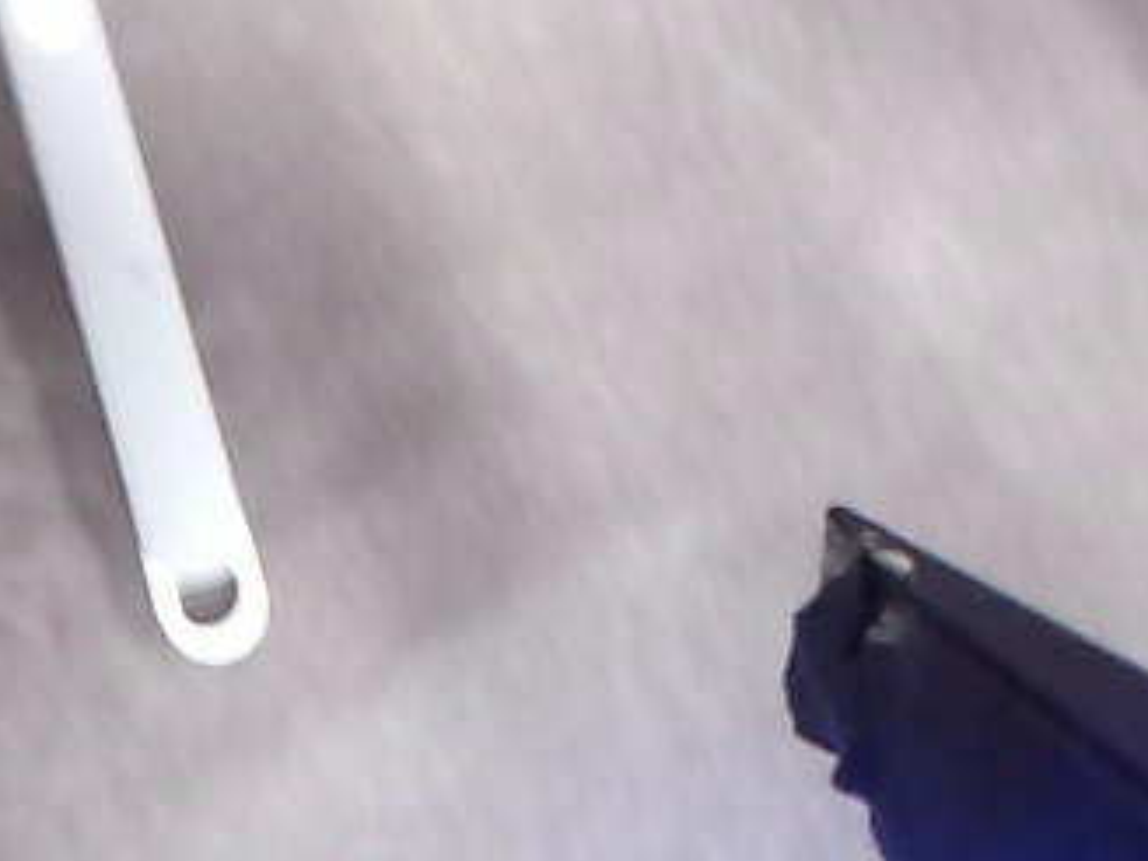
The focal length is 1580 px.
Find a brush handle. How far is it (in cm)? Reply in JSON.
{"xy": [197, 551], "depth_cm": 28.1}
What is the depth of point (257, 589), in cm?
28.2
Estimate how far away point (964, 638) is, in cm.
9.0
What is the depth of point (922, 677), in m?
0.094
